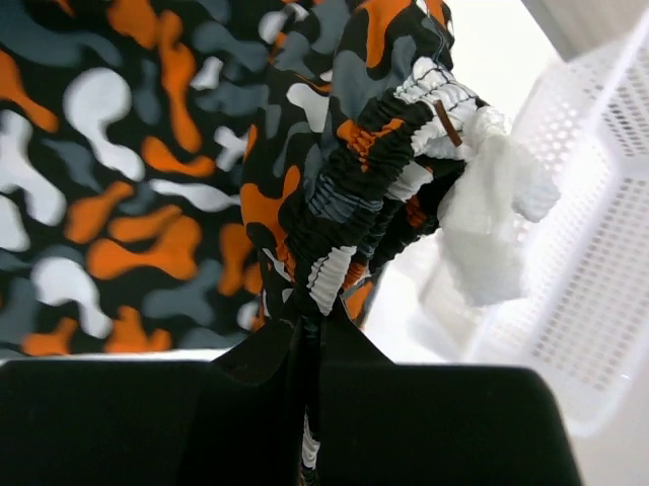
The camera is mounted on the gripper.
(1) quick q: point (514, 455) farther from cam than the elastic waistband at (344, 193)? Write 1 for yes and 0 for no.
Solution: 0
